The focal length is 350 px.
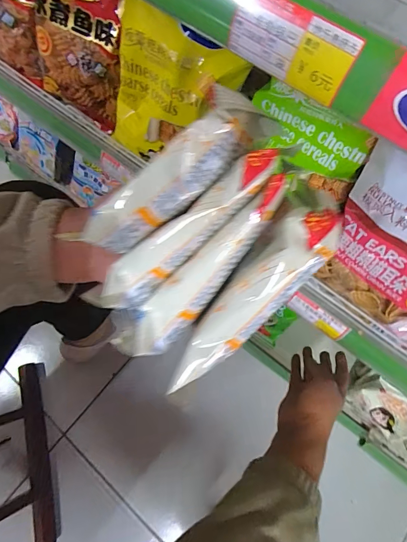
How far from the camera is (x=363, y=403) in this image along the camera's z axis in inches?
23.11

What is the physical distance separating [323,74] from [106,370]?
75.8 cm

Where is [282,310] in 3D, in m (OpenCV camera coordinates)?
(0.133, 0.058, 0.584)

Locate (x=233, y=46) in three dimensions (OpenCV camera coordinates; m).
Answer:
(0.018, -0.131, 0.185)

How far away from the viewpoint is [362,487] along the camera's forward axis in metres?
0.70

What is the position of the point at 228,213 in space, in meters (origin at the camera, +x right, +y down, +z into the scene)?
(0.013, -0.029, 0.165)

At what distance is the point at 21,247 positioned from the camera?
280 mm

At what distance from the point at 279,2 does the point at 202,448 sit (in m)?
0.78

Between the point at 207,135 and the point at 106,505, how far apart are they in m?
0.77

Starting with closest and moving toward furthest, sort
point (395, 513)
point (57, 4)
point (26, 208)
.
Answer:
point (26, 208), point (57, 4), point (395, 513)

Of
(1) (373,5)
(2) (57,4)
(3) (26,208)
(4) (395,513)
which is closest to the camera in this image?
(1) (373,5)

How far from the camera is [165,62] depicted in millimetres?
310

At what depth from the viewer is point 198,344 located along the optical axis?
0.18 m

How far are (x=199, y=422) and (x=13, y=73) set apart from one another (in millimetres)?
727

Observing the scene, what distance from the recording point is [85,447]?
756mm

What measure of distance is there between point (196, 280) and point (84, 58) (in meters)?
0.35

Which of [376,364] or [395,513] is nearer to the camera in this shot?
[376,364]

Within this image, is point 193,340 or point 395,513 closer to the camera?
point 193,340

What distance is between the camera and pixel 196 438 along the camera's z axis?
789 millimetres

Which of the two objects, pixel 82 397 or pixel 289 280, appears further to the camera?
pixel 82 397

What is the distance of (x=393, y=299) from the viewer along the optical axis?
304 mm

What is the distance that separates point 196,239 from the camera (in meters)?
0.17

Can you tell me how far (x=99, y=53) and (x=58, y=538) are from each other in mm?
799
